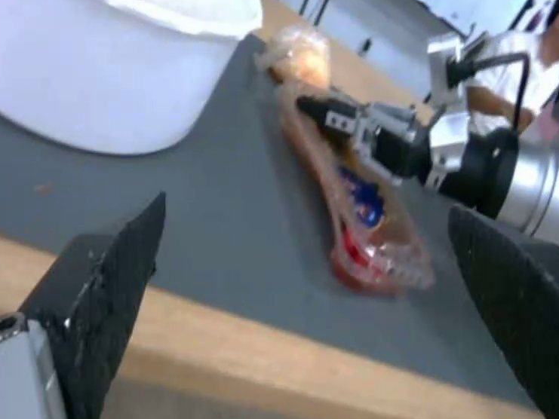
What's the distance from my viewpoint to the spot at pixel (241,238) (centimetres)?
approx. 27.8 centimetres

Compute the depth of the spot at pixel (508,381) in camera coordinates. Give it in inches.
approx. 13.1 inches

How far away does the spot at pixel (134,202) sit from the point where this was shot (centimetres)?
approx. 24.6 centimetres

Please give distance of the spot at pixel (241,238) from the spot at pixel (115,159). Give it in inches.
approx. 3.9 inches

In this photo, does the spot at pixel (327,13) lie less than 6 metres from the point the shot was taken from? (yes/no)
yes

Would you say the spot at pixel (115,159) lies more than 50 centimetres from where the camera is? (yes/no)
no

